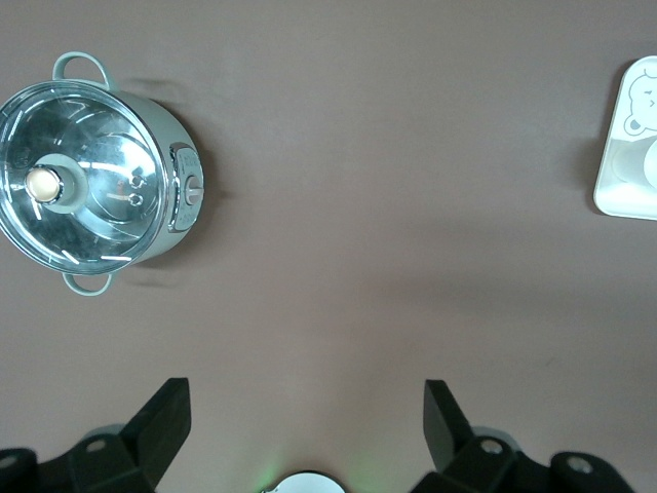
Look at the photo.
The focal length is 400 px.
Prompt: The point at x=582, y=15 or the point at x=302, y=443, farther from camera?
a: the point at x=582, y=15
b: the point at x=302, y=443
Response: b: the point at x=302, y=443

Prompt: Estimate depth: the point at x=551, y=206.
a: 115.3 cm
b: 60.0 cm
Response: b: 60.0 cm

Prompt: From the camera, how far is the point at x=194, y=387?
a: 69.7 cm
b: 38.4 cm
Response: a: 69.7 cm

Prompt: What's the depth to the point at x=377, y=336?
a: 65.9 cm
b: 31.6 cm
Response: a: 65.9 cm

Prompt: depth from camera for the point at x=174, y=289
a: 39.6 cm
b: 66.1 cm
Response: b: 66.1 cm

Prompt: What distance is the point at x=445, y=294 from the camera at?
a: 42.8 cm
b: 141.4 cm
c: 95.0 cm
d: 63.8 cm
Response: d: 63.8 cm

